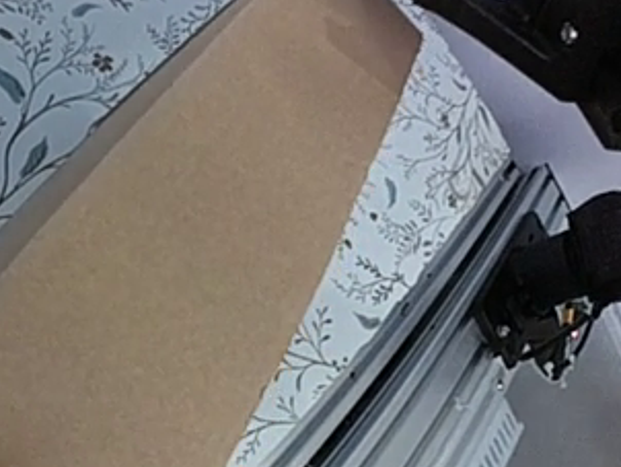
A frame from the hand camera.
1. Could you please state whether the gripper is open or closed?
The gripper's fingers cannot be made out clearly enough in this view to determine whether it is open or closed.
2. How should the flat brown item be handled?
It appears to be paper or cardboard, so it should be moved gently to avoid creasing or tearing it.
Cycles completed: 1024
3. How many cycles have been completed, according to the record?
1024 cycles
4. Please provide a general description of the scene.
A plain brown sheet-like item lies across a pale surface decorated with a pattern of branches and leaves. Silver metal rails run along the edge of that surface, with black mechanical parts mounted on or near them. Another black part extends into the upper right corner.
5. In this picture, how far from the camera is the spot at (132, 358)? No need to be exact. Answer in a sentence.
From the viewpoint of this photo, the spot at (132, 358) is 13 cm away.
